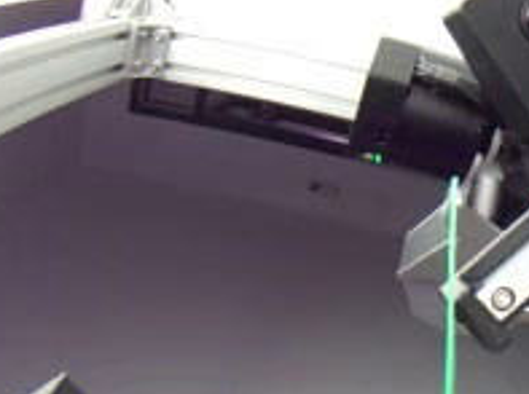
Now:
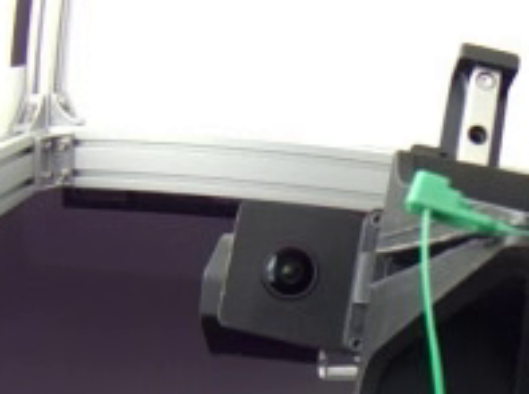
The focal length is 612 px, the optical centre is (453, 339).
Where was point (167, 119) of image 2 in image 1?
[271, 26]
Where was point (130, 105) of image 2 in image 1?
[234, 7]
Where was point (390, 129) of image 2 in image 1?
hidden
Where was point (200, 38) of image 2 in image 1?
out of view
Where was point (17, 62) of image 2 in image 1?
out of view
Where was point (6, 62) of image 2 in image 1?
out of view
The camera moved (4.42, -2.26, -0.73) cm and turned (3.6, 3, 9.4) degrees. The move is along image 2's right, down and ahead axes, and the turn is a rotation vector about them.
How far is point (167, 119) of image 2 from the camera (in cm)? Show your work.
In image 1: (271, 26)
Lens distortion: too large to triangulate
Depth by eye ≈ 67.8 cm
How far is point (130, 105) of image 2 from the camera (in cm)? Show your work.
In image 1: (234, 7)
Lens distortion: too large to triangulate
Depth by eye ≈ 65.9 cm
